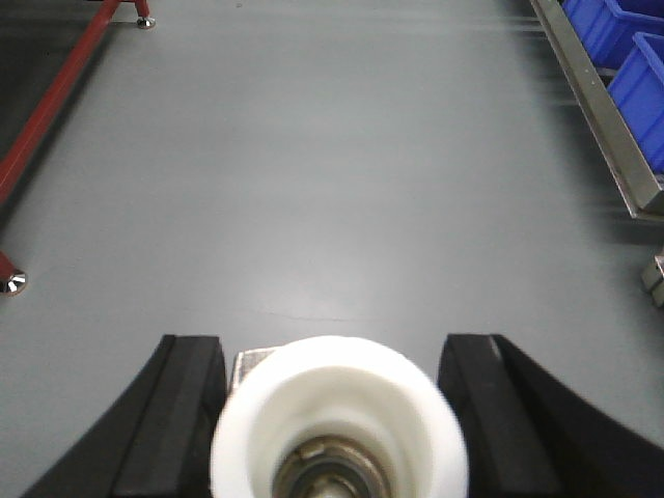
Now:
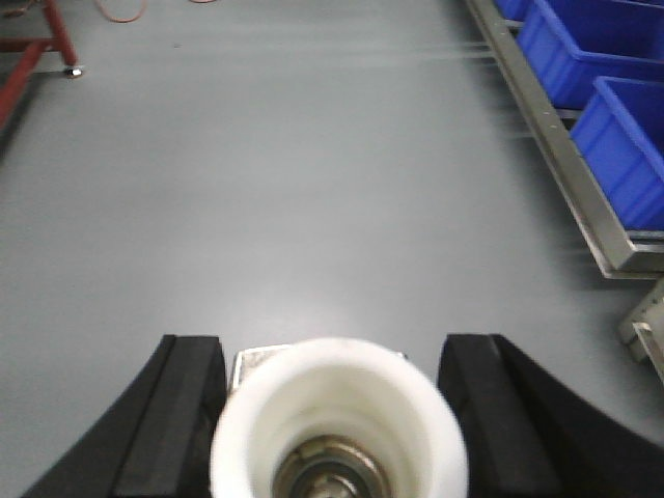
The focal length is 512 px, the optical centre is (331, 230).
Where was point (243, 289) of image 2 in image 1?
[291, 222]
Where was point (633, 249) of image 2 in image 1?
[659, 189]
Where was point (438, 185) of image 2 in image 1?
[478, 142]
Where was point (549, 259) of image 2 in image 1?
[580, 214]
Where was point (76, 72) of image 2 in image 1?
[148, 23]
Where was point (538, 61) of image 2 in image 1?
[582, 23]
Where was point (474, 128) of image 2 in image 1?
[517, 93]
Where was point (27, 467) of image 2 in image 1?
[98, 352]
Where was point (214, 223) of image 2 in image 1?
[266, 163]
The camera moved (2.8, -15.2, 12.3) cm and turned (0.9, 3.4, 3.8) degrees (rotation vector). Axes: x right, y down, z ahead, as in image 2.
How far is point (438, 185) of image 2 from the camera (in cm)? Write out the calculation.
Match in image 1: (478, 142)
Lens distortion: small
With the camera's turn undone = (478, 142) rotated by (-0.9, -3.4, -3.8) degrees = (440, 143)
Disparity in y = 143 - 185 = -42 px
Pixels from centre = 143 - 230 = -87 px
Depth = (focal length × move down - pixels from centre × move ahead) / disparity = (512 × (-15.2) - (-87) × 12.3) / (-42) = (-7782.4 - (-1070.1)) / (-42) = -6712.3 / (-42) = 159.8 cm
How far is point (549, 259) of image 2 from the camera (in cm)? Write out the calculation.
Match in image 1: (580, 214)
Lens distortion: small
With the camera's turn undone = (580, 214) rotated by (-0.9, -3.4, -3.8) degrees = (542, 207)
Disparity in y = 207 - 259 = -52 px
Pixels from centre = 207 - 230 = -23 px
Depth = (focal length × move down - pixels from centre × move ahead) / disparity = (512 × (-15.2) - (-23) × 12.3) / (-52) = (-7782.4 - (-282.9)) / (-52) = -7499.5 / (-52) = 144.2 cm
